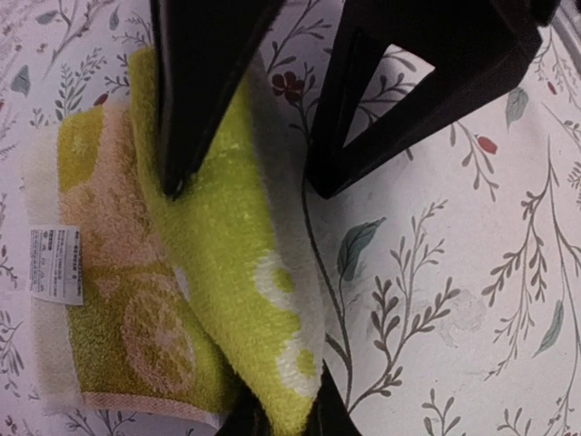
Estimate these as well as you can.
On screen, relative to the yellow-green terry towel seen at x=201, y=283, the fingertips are lower.
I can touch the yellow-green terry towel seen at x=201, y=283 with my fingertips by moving 2.1 centimetres left, 4.2 centimetres up and 0.6 centimetres back.
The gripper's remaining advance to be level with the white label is 1.6 centimetres.
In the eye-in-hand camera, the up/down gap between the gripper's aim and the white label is 1.9 centimetres up.
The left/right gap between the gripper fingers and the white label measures 9.5 centimetres left.
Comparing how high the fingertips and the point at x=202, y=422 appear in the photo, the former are higher.
